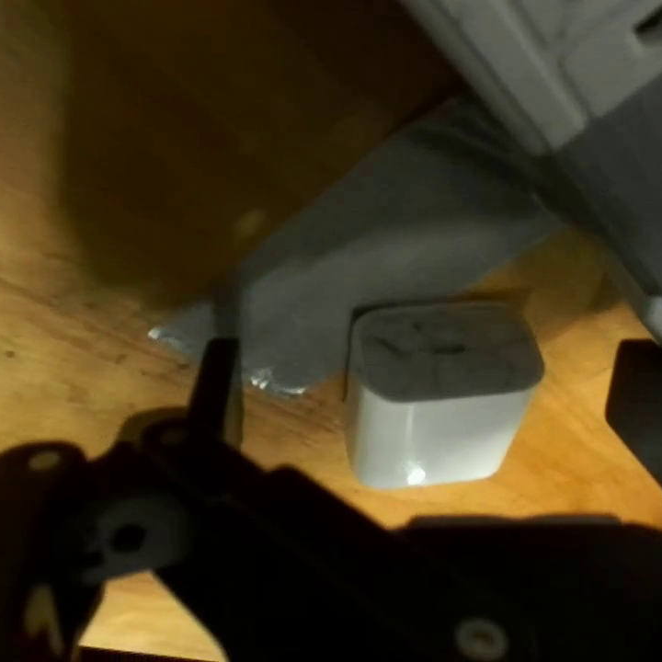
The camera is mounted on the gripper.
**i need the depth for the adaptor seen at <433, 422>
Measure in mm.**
158mm.

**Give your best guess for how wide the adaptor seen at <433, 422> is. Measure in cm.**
4.4cm.

